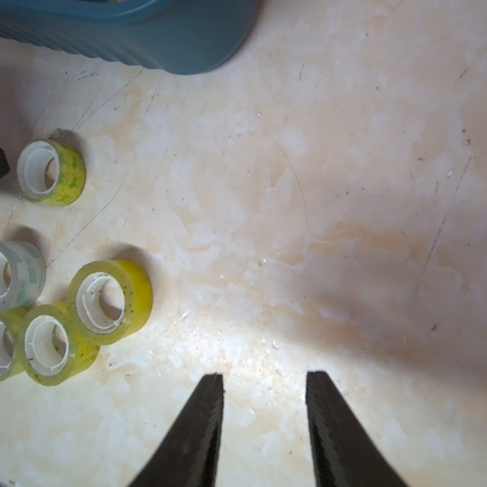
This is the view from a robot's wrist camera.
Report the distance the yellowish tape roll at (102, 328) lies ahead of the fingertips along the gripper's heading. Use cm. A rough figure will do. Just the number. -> 7
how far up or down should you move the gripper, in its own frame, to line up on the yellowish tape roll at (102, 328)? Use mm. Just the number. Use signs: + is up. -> -33
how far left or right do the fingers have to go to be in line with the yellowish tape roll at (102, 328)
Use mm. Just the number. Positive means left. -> 98
